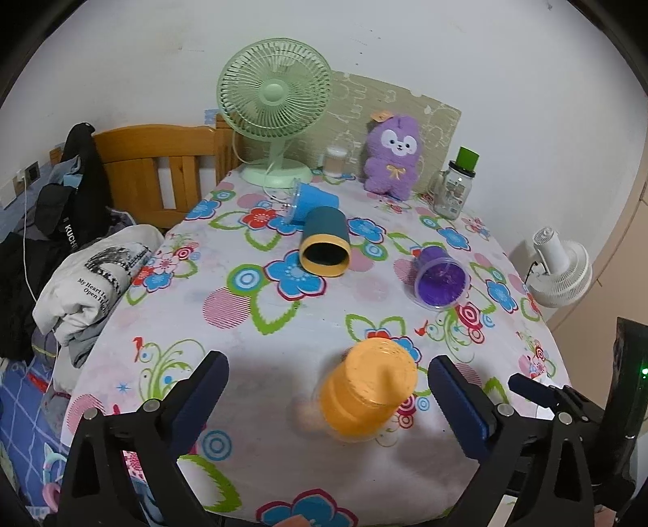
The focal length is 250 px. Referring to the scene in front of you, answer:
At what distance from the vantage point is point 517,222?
27.41 inches

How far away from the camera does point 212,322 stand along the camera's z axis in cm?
25.1

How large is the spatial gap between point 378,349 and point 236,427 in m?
0.14

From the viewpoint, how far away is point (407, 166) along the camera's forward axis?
53.2 centimetres

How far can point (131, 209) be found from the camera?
683 mm

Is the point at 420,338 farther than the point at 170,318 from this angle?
Yes

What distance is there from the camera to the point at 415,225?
498 millimetres

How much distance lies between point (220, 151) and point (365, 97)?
1.332 ft

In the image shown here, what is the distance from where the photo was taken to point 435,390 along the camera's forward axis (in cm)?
9.9

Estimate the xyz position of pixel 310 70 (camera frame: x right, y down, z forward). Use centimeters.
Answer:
(-2.7, -37.2, 32.1)

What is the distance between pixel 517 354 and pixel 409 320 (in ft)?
0.65

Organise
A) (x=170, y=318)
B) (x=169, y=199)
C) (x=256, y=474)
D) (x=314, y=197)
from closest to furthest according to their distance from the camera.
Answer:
1. (x=256, y=474)
2. (x=170, y=318)
3. (x=314, y=197)
4. (x=169, y=199)

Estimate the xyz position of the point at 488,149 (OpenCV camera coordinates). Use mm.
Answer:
(484, -394, 547)

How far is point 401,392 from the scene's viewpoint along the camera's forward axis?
14.9 centimetres

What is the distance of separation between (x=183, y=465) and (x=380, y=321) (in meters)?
0.26

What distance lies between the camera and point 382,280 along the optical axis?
1.147 ft

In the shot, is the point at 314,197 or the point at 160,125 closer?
the point at 314,197

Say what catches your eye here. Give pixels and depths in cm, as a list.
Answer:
- green lid [467, 159]: 46.4 cm
- wooden chair [141, 182]: 61.7 cm
- blue cup [312, 200]: 37.8 cm
- green fan [276, 105]: 35.4 cm
- small container [335, 161]: 58.4 cm
- purple plush toy [393, 155]: 52.1 cm
